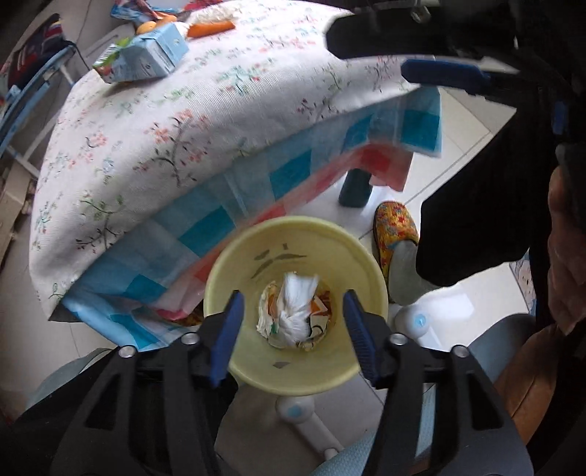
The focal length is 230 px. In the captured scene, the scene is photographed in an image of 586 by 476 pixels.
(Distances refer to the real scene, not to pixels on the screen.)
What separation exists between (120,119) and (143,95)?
0.102 ft

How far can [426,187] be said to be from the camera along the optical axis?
1.902 ft

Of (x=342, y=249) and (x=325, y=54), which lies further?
(x=342, y=249)

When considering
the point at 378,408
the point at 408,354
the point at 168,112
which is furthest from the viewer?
the point at 378,408

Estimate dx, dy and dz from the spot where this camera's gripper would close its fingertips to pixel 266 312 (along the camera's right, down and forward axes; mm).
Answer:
(-50, 115, 302)

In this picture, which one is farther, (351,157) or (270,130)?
(351,157)

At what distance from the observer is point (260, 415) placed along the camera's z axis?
378mm

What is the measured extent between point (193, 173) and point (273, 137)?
0.06 m

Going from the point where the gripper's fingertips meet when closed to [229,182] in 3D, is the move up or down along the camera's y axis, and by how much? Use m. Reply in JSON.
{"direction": "up", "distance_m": 0.082}

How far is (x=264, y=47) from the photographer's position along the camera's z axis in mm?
152

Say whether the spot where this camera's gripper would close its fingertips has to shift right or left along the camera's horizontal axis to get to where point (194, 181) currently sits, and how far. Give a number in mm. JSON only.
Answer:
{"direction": "left", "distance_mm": 67}

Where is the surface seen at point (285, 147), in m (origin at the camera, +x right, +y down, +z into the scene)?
(-0.006, -0.082, 0.194)

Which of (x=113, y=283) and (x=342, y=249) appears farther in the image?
(x=342, y=249)

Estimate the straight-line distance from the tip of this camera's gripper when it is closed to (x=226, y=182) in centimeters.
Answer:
10.9

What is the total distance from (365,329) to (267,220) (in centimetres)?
20.8

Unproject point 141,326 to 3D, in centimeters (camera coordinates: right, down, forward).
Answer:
(-18.7, 11.1, 22.1)

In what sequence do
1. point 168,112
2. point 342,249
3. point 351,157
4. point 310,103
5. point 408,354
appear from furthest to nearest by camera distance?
point 351,157, point 342,249, point 310,103, point 168,112, point 408,354

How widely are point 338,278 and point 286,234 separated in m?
0.13

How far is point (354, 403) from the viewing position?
387 millimetres

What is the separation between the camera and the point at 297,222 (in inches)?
10.82

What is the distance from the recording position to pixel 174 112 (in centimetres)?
11.7

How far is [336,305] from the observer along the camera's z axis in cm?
43.5

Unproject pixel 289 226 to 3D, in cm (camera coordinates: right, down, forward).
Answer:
(-0.3, -1.5, 28.2)

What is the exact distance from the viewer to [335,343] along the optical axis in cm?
35.8

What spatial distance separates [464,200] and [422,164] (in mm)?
446

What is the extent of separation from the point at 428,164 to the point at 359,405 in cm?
71.1

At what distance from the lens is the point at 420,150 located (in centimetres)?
27.5
